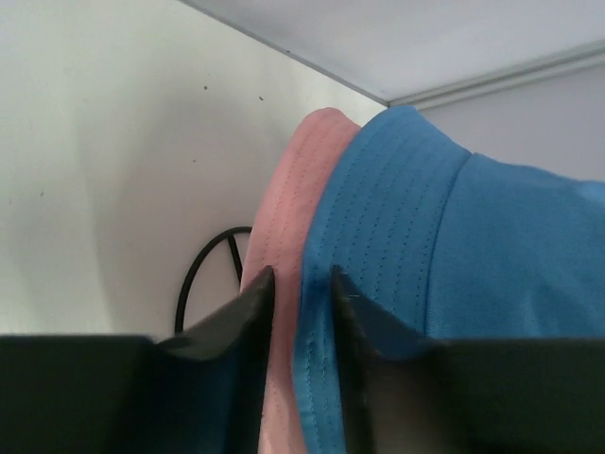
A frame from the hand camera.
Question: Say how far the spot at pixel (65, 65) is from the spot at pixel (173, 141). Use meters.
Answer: 0.069

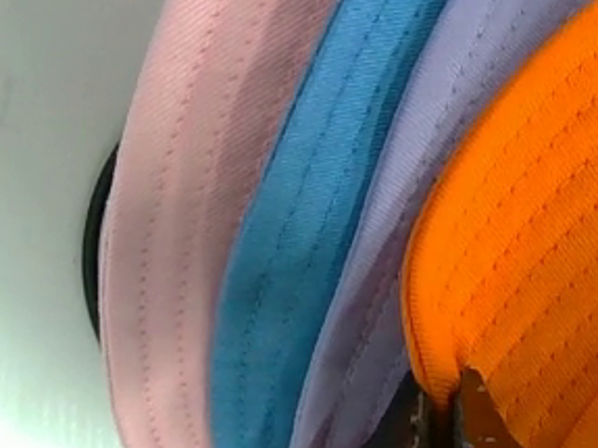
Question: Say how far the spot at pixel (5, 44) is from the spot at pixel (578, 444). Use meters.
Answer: 0.215

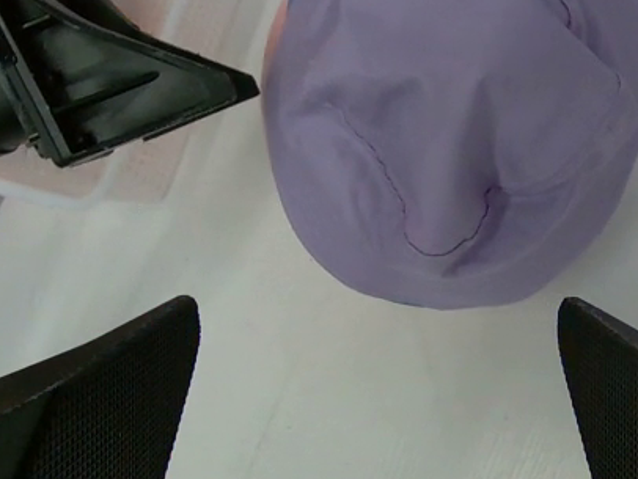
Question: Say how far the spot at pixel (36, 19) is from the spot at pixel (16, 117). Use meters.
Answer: 0.054

